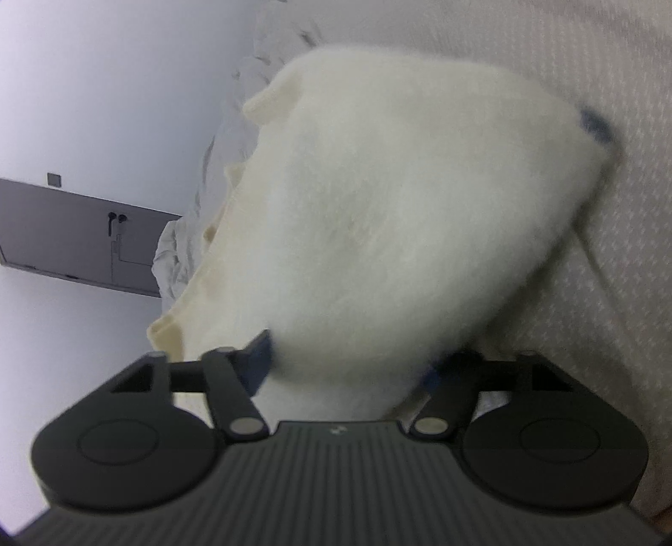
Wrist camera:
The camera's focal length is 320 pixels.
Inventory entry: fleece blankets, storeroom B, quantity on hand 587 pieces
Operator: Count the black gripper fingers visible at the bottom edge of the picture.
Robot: There are two black gripper fingers.
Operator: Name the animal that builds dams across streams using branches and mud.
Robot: the beaver
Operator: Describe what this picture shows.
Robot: A black gripper is held close to a fuzzy white piece of fabric lying on a pale textured surface, with a pale wall and a grey door-like panel behind.
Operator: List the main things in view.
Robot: fuzzy white fabric, black gripper, textured pale surface, grey panel with a handle, pale wall
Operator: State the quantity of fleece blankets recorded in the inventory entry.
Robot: The recorded quantity is 587 pieces.
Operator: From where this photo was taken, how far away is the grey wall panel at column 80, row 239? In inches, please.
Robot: About 58.3 in
